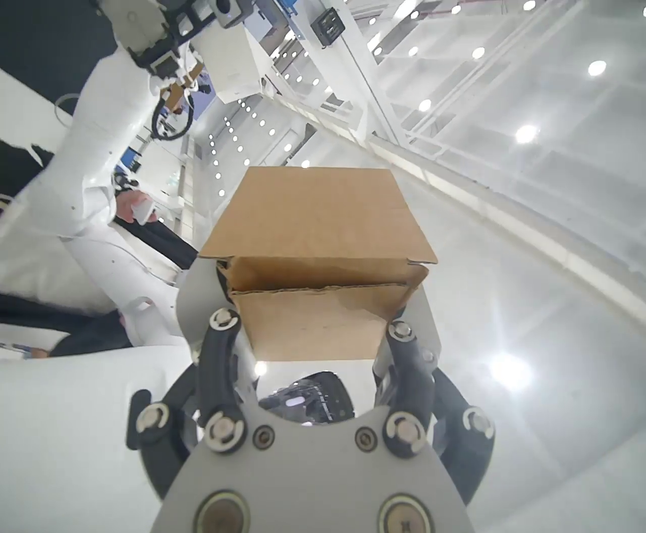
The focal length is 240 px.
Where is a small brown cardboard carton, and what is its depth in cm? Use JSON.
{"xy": [319, 254], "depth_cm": 8.2}
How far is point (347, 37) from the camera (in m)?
5.33
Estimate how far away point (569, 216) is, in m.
3.66
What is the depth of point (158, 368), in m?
0.32
